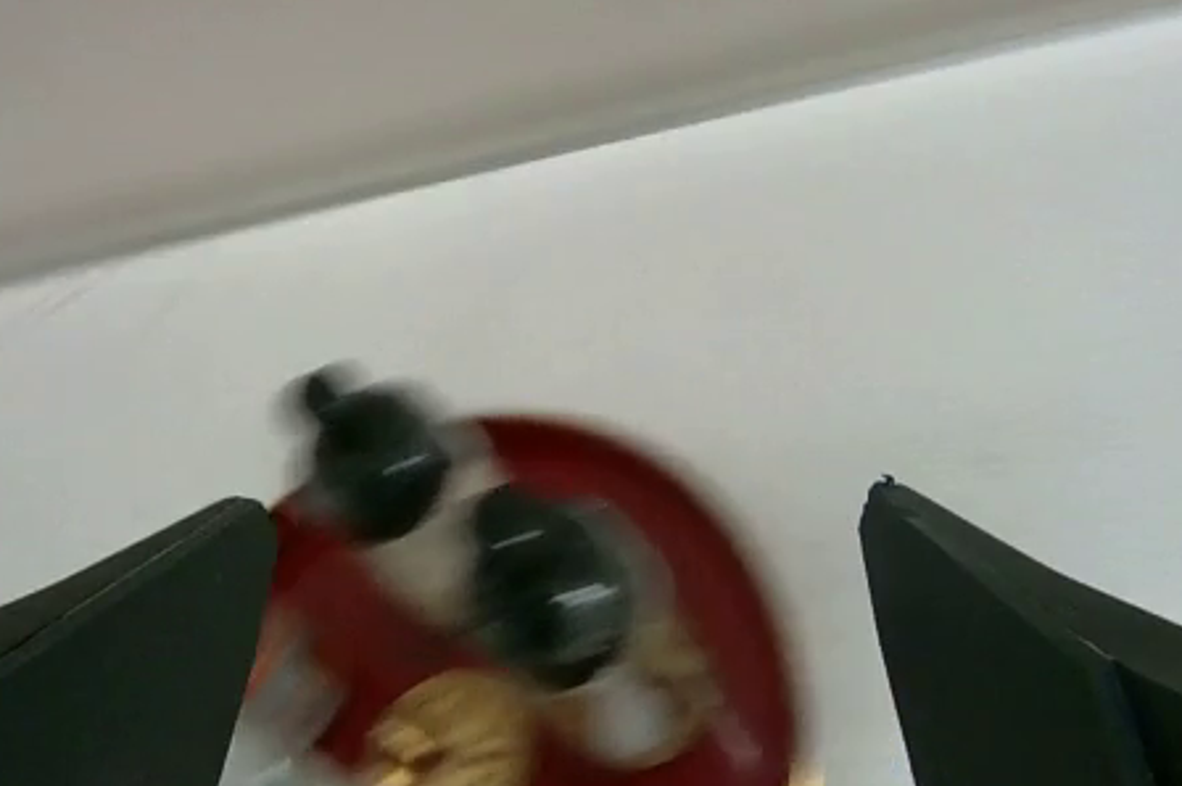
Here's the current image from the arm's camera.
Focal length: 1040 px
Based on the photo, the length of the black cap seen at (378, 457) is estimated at 6 cm.
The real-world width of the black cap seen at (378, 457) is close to 5 cm.
